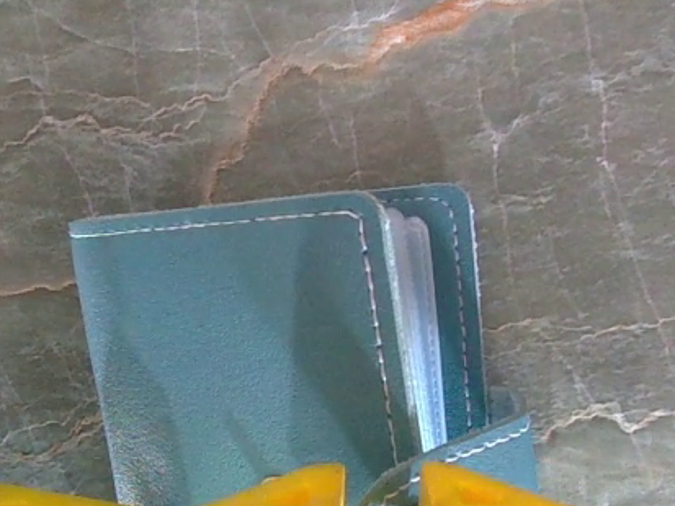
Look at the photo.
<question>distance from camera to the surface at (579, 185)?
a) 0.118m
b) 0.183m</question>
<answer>a</answer>
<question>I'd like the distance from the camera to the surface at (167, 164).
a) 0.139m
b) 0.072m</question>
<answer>a</answer>
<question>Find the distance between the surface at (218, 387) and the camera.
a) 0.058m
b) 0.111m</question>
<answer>b</answer>
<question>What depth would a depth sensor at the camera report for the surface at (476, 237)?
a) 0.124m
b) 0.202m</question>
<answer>a</answer>
